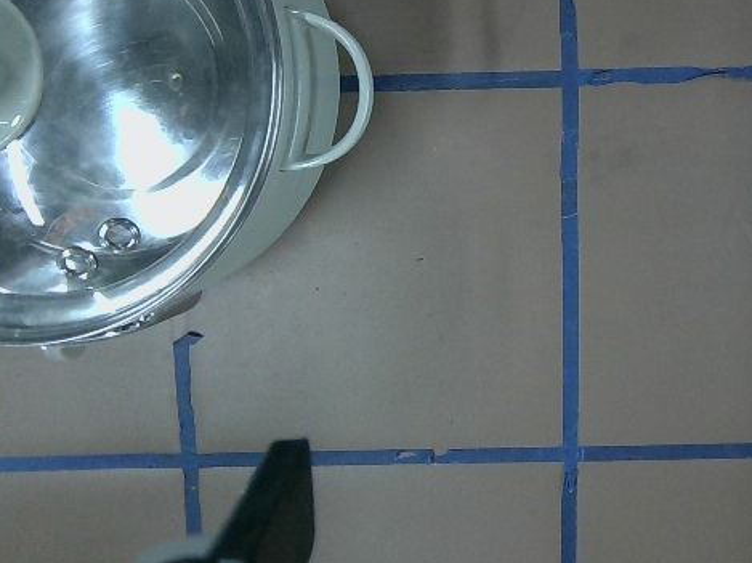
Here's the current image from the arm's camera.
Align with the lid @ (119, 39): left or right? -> left
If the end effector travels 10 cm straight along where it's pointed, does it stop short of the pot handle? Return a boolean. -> True
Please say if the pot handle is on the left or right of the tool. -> My answer: left.
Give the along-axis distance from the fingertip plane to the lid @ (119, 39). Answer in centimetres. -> About 26.4 cm, forward only.
